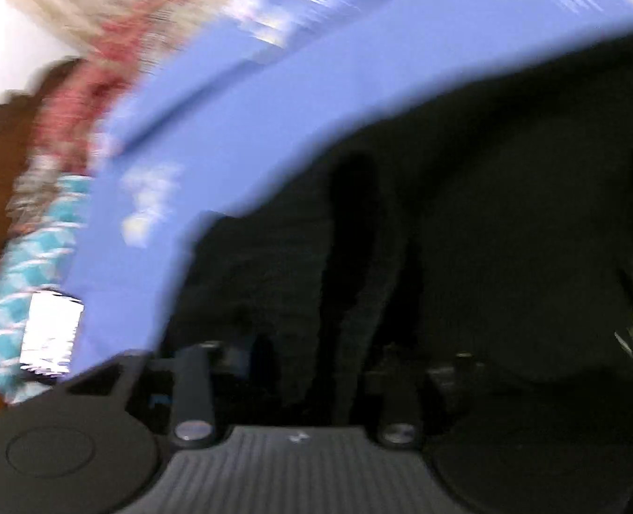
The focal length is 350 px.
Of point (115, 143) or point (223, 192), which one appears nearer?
point (223, 192)

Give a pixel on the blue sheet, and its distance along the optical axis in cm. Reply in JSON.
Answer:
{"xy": [235, 124], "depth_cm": 39.4}

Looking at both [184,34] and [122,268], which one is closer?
[122,268]

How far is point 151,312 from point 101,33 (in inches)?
60.17

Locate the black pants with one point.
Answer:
[469, 237]

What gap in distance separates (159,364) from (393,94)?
24.1 cm

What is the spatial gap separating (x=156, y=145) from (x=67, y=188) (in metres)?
0.383

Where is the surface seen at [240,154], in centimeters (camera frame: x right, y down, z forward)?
(-7.8, -10.6, 34.7)

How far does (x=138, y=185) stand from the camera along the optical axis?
1.752 feet

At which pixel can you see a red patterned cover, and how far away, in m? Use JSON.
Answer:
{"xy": [71, 87], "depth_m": 0.873}

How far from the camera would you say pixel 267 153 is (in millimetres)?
315

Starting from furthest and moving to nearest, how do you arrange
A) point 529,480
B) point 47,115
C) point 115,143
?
point 47,115, point 115,143, point 529,480

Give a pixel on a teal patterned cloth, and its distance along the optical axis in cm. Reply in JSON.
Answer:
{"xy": [24, 284], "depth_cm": 60.8}

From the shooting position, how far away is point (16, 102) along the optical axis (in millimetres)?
856

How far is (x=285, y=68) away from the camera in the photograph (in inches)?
15.11

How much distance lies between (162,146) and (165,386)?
0.571 m

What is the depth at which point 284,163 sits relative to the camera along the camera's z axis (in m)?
0.292

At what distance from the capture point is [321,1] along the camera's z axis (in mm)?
382

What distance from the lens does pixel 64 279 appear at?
65.4 centimetres

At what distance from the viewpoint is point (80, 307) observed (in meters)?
0.467

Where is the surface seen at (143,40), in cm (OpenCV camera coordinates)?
(-44.5, -56.6, 70.7)
